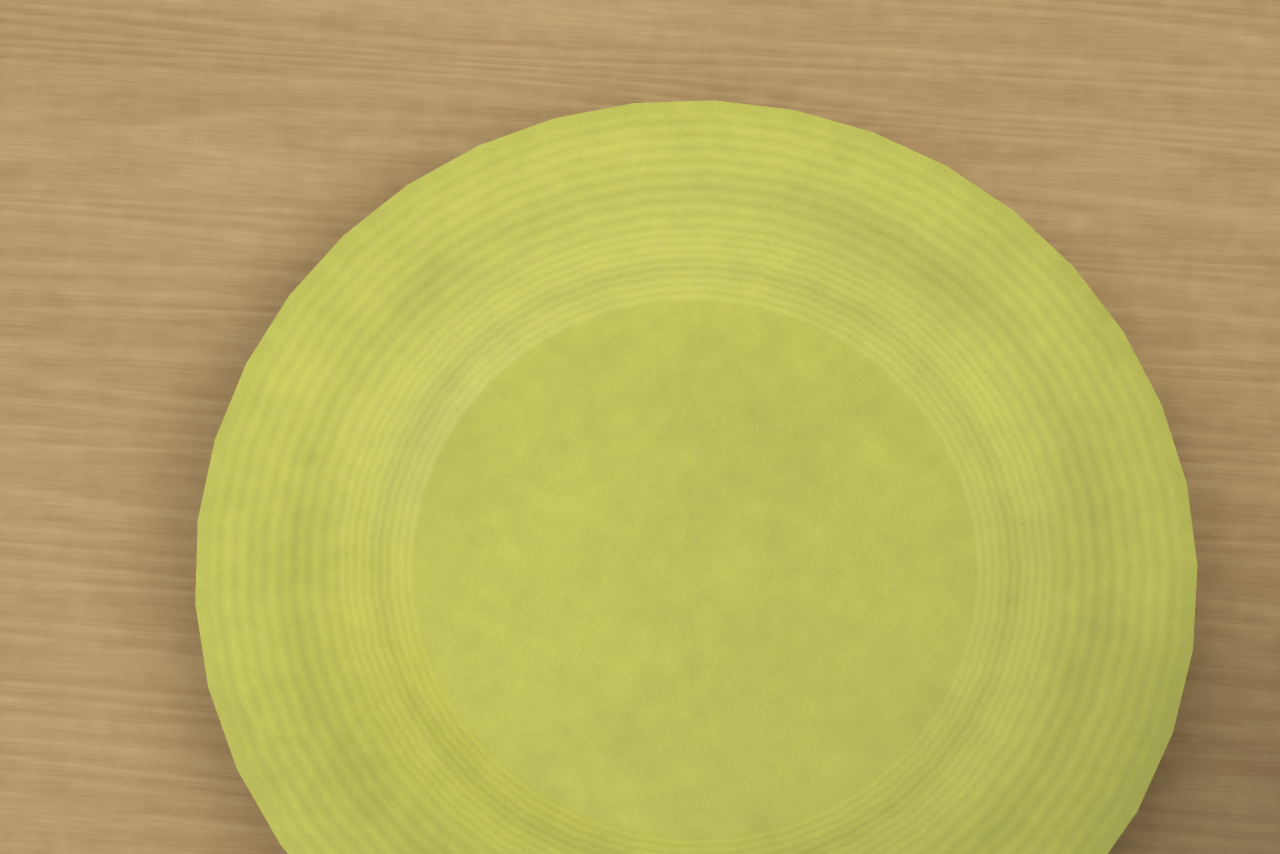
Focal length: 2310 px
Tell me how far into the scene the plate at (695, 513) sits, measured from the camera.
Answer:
21.8 inches
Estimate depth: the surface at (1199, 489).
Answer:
22.1 inches
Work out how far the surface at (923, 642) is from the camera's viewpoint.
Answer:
21.4 inches
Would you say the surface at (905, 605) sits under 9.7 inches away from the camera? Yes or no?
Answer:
No
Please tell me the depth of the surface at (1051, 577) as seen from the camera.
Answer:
21.3 inches
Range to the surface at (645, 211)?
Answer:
22.6 inches
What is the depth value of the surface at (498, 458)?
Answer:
22.0 inches
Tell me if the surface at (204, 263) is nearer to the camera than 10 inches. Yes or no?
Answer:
No
